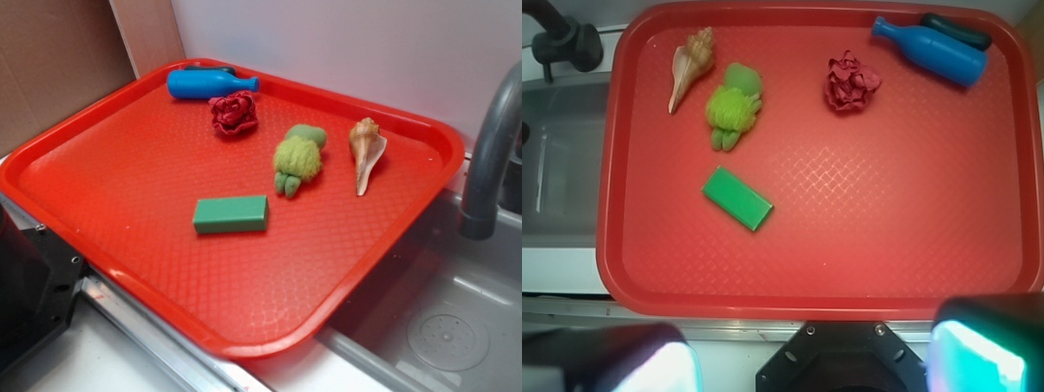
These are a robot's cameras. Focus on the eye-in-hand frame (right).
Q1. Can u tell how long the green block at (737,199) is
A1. 65 mm

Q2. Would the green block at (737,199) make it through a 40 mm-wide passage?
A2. Yes

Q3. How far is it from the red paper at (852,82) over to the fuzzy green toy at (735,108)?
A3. 109 mm

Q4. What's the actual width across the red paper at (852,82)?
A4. 47 mm

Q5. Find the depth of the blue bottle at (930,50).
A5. 291 mm

